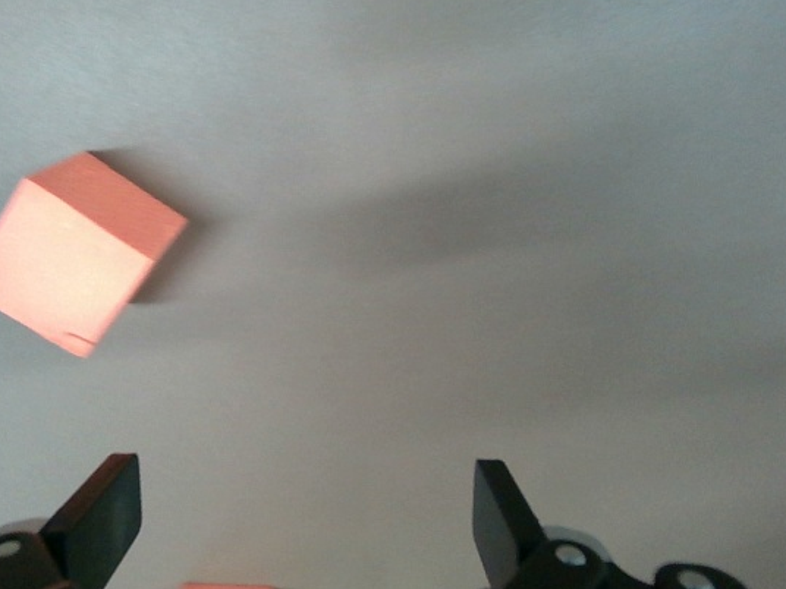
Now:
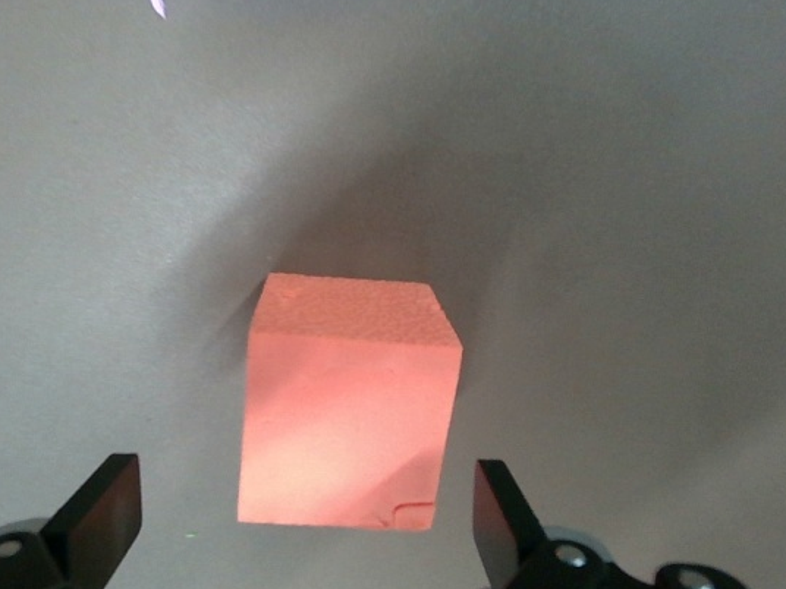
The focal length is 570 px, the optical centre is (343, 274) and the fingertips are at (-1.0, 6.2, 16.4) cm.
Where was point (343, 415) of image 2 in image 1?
[59, 259]
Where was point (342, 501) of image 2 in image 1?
[32, 310]
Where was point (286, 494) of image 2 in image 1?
[0, 287]
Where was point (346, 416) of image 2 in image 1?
[61, 261]
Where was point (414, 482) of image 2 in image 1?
[84, 323]
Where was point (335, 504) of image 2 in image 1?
[27, 310]
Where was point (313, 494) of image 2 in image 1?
[16, 296]
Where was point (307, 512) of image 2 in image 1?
[8, 305]
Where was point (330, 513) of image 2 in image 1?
[22, 314]
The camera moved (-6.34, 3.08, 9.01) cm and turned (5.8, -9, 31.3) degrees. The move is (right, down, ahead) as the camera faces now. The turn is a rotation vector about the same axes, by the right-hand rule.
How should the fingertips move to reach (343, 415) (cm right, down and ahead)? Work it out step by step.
Same point in image 1: (59, 259)
Lens distortion: small
Corrected for the turn = (59, 259) rotated by (-5.8, 9, -31.3) degrees = (203, 433)
Parallax in x = 203 - 343 = -140 px
Pixels from centre = 203 - 343 = -140 px
Depth = (focal length * move right - pixels from centre * move ahead) / parallax = (570 * (-6.34) - (-140) * 9.01) / (-140) = (-3613.8 - (-1261.4)) / (-140) = -2352.4 / (-140) = 16.8 cm
Right of the camera = (x - centre x) * depth / focal length = (343 - 343) * 16.8 / 570 = 0.0 cm
Down from the camera = (y - centre y) * depth / focal length = (415 - 274) * 16.8 / 570 = 4.2 cm
Offset = (right, down, depth) - fingertips = (0.0, 4.2, 16.8) - (-1.0, 6.2, 16.4) = (1.0, -2.0, 0.4) cm
Would the fingertips close on that exact spot? no
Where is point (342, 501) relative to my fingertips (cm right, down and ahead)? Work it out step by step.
Same point in image 1: (32, 310)
Lens distortion: small
Corrected for the turn = (32, 310) rotated by (-5.8, 9, -31.3) degrees = (205, 490)
Parallax in x = 205 - 342 = -137 px
Pixels from centre = 205 - 343 = -138 px
Depth = (focal length * move right - pixels from centre * move ahead) / parallax = (570 * (-6.34) - (-138) * 9.01) / (-137) = (-3613.8 - (-1243.38)) / (-137) = -2370.42 / (-137) = 17.3 cm
Right of the camera = (x - centre x) * depth / focal length = (342 - 343) * 17.3 / 570 = 0.0 cm
Down from the camera = (y - centre y) * depth / focal length = (501 - 274) * 17.3 / 570 = 6.9 cm
Offset = (right, down, depth) - fingertips = (0.0, 6.9, 17.3) - (-1.0, 6.2, 16.4) = (1.0, 0.7, 0.9) cm
Would the fingertips close on that exact spot? maybe
